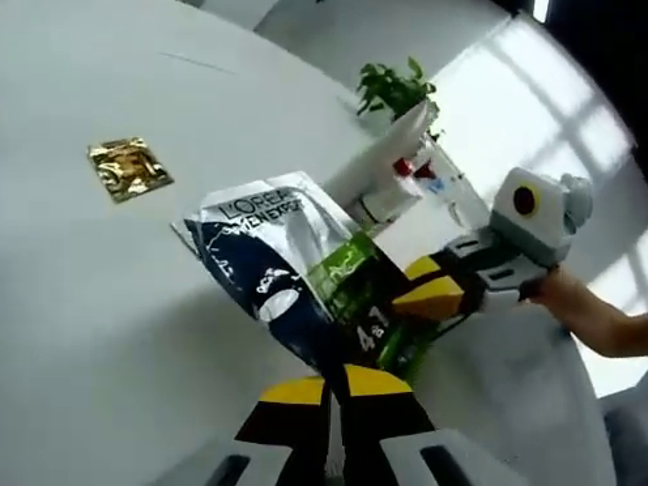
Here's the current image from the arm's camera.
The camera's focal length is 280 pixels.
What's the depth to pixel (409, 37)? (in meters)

roughly 2.066 meters

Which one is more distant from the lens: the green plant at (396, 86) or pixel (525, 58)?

pixel (525, 58)

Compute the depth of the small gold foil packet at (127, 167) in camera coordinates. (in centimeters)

roughly 18.2 centimeters

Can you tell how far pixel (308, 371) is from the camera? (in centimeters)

roughly 20.2 centimeters

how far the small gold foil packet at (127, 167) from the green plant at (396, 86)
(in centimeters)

roughly 99.1 centimeters

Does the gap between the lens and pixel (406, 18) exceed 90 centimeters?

yes

